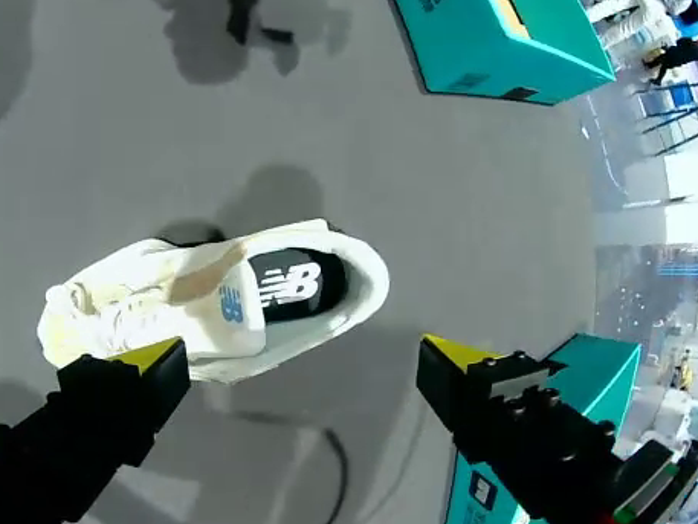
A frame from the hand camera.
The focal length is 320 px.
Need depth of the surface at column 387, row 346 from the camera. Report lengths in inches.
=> 13.2 inches or so.
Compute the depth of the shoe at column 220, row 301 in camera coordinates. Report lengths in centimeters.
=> I'd estimate 18.6 centimeters.
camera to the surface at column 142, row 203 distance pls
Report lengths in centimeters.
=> Close to 24.2 centimeters.
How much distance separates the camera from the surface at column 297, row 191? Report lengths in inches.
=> 11.5 inches.
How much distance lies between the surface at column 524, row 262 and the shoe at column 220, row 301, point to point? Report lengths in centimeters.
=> Looks like 39.2 centimeters.
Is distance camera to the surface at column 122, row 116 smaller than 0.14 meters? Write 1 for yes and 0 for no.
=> 0
